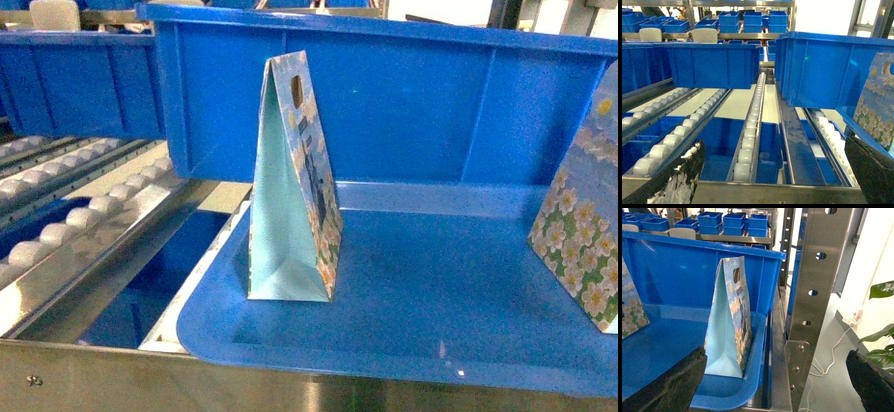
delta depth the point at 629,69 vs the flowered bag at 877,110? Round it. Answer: 11 inches
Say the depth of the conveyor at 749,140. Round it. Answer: 13 inches
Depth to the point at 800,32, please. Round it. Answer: 14 inches
